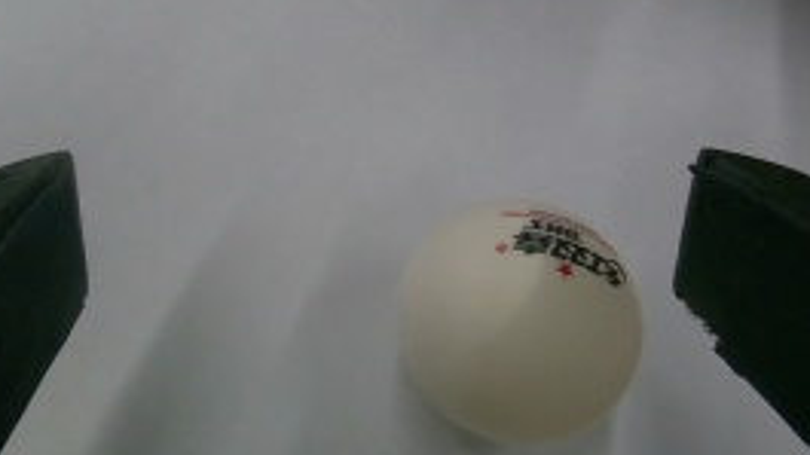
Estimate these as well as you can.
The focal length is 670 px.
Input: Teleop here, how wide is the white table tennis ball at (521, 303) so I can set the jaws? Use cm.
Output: Approximately 3.7 centimetres
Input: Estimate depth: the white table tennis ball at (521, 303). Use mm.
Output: Approximately 98 millimetres
